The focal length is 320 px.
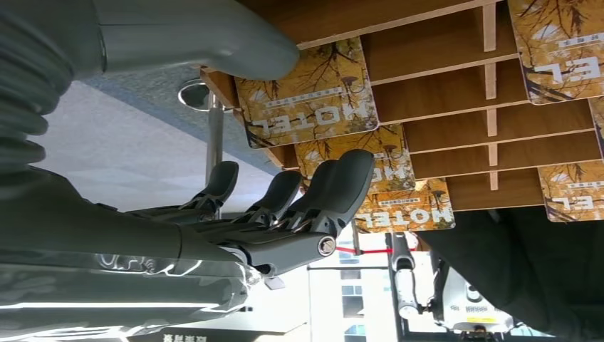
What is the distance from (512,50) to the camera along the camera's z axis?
131 mm

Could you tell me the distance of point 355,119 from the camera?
0.150 m

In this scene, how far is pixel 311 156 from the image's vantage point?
0.661ft

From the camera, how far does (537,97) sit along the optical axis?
0.132 metres

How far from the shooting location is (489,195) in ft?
0.794

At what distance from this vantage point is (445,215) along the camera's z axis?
239mm

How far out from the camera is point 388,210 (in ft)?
0.789

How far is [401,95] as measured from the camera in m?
0.171

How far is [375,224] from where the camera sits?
0.795ft
